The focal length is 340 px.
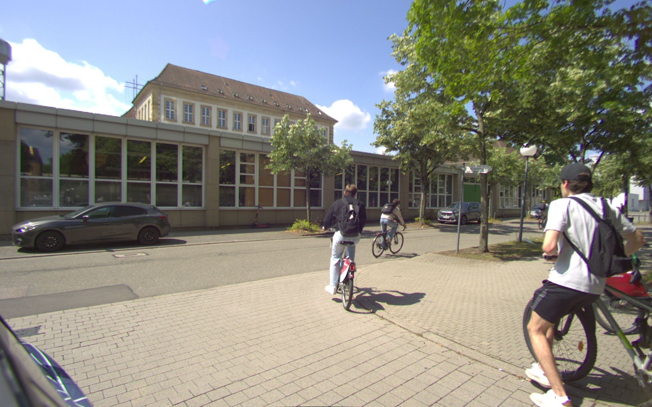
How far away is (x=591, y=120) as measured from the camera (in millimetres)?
13634

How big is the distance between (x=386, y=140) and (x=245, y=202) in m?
10.4

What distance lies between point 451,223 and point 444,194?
21.6ft

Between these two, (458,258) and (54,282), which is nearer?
(54,282)

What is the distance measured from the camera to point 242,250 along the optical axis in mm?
12669

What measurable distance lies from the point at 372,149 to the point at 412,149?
3.07 metres

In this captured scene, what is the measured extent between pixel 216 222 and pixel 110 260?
276 inches

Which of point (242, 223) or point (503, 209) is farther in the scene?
point (503, 209)

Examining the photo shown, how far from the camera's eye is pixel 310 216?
69.0ft

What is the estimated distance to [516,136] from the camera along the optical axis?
10.4 metres

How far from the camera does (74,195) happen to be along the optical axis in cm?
1383

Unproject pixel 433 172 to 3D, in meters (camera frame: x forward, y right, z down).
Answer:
(23.07, 7.69, -1.99)

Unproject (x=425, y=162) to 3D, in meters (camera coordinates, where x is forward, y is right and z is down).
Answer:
(21.15, 6.51, -2.42)

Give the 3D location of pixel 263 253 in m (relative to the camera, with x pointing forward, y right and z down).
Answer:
(11.72, -2.00, 1.72)

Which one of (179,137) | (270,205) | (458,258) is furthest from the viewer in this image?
(270,205)

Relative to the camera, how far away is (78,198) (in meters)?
14.0

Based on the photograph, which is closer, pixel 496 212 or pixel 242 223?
pixel 242 223

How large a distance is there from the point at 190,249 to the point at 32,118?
762 cm

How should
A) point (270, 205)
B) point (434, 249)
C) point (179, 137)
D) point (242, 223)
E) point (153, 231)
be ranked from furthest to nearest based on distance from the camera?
1. point (270, 205)
2. point (242, 223)
3. point (179, 137)
4. point (434, 249)
5. point (153, 231)

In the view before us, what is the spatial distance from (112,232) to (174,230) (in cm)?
500

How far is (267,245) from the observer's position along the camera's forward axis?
14.2 meters

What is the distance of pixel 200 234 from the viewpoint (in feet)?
55.4

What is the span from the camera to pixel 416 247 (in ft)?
45.3
